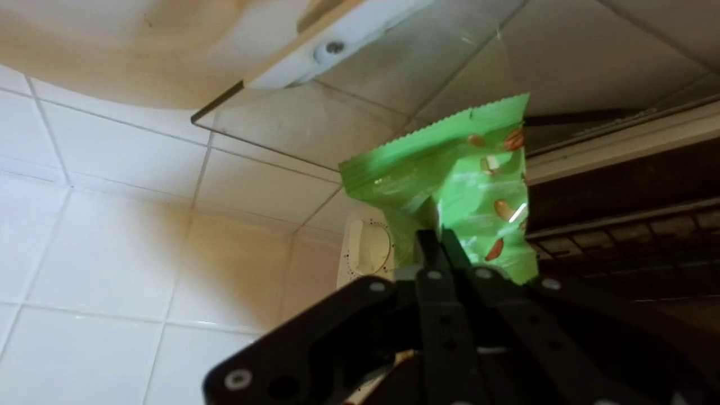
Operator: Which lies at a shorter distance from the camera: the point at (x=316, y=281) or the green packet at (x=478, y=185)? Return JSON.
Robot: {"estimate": "green packet at (x=478, y=185)"}
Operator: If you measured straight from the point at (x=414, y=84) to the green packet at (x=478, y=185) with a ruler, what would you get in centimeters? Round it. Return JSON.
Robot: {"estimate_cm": 11}
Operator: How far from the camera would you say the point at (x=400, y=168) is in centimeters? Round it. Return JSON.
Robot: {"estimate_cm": 16}
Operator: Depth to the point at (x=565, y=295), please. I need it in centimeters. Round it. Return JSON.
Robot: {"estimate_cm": 11}
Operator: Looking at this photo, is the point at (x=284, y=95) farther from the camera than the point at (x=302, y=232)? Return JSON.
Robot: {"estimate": false}
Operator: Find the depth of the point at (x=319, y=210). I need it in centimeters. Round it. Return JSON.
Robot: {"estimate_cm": 42}
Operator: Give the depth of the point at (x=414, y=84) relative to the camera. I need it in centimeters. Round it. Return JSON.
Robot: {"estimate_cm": 24}
